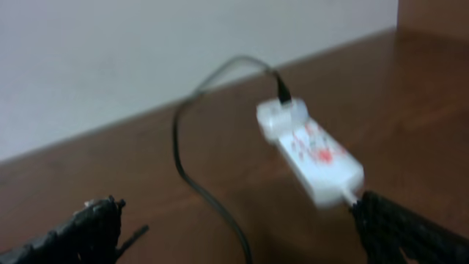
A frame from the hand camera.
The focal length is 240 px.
[INFO] side shift to align with the white adapter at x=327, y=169: 10.7 cm right
[INFO] the white adapter depth value: 26.8 cm
